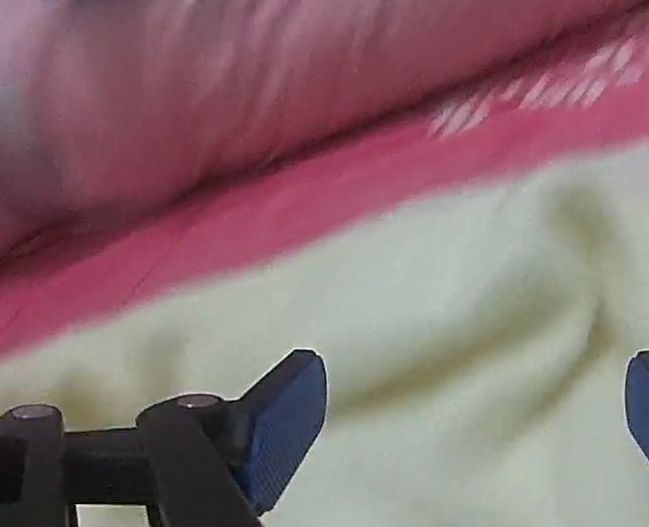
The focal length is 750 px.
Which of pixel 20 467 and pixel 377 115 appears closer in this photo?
pixel 20 467

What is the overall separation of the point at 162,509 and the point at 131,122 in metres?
0.449

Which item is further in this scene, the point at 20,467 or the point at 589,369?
the point at 589,369

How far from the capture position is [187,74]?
1.540 feet

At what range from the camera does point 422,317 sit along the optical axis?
0.242m

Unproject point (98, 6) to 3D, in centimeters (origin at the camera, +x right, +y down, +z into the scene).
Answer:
(-15.3, -16.3, 46.0)

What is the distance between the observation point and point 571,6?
0.435 meters

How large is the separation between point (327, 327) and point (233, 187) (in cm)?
27.4

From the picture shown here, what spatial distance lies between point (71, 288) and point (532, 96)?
0.346 metres

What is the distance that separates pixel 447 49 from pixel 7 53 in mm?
307

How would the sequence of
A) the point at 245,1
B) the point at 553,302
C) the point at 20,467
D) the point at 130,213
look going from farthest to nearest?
the point at 130,213 > the point at 245,1 > the point at 553,302 > the point at 20,467

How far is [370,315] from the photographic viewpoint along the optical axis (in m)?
0.260

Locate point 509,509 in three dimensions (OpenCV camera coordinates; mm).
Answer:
(54, 76, 217)

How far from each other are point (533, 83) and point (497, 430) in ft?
0.886

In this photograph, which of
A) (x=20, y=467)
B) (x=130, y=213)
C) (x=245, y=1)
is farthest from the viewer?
(x=130, y=213)

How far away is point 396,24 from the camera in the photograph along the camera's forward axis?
0.438 metres

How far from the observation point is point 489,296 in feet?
0.762

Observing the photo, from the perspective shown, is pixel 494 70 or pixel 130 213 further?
pixel 130 213

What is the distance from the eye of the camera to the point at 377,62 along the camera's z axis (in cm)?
45.6

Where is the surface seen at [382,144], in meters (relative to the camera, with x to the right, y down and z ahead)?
(0.035, -0.074, 0.464)

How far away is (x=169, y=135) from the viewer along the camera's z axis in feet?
1.643

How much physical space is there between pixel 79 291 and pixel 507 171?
0.313 meters

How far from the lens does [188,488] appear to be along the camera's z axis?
0.079 meters
